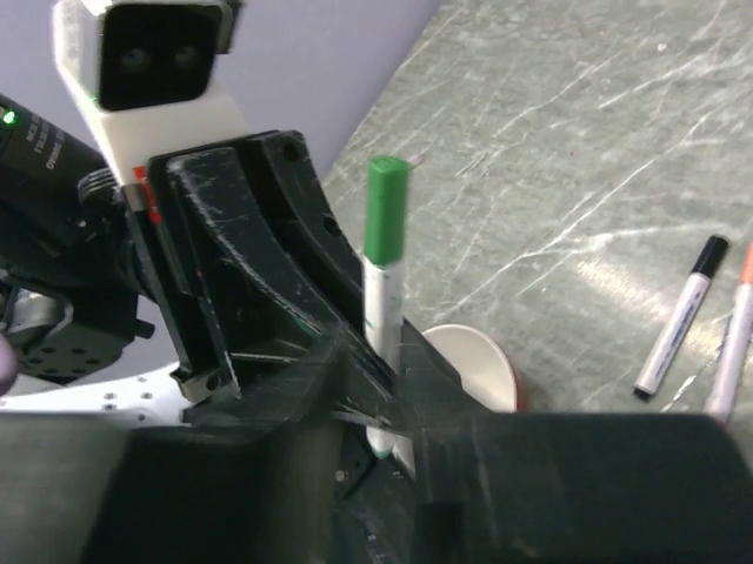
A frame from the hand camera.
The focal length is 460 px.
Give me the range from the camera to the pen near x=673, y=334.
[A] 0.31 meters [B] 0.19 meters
[A] 0.31 meters
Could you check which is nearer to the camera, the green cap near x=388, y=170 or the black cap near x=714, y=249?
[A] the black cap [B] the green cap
[B] the green cap
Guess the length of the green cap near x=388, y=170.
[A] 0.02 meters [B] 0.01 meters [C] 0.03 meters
[C] 0.03 meters
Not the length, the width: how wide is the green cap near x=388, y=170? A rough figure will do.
0.01 meters.
